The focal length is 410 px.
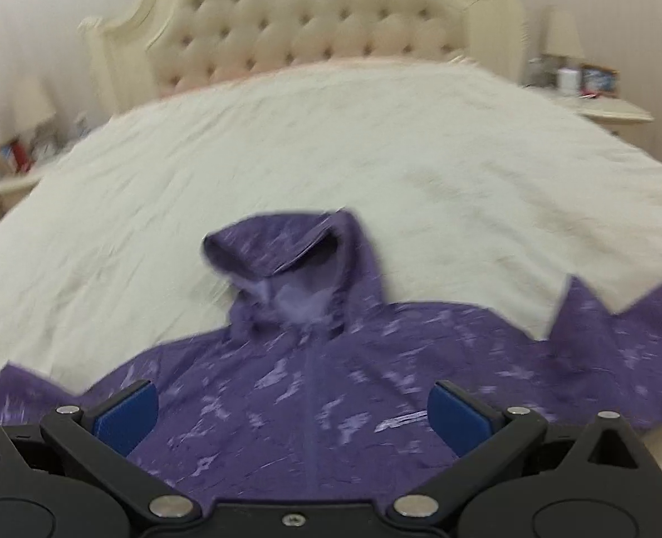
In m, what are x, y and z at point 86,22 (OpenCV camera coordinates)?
(-0.893, -0.962, 1.165)

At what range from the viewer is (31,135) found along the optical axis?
1.361 metres

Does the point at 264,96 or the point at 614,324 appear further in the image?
the point at 264,96

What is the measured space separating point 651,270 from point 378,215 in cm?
39.2

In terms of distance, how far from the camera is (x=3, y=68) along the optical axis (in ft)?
4.098

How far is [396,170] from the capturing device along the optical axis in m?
0.726

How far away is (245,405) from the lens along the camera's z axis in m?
0.361

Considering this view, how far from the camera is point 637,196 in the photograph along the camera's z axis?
51.0 centimetres

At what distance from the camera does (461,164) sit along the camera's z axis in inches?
27.88

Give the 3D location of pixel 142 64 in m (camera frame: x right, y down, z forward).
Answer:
(-0.686, -0.787, 1.311)

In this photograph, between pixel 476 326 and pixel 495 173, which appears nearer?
pixel 476 326

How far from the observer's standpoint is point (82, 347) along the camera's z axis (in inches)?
17.68

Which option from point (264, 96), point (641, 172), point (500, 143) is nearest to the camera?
point (641, 172)

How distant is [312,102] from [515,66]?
2.716 feet

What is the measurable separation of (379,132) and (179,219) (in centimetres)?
46.4

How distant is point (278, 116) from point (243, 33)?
519 mm

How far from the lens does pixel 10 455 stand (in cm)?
5.9
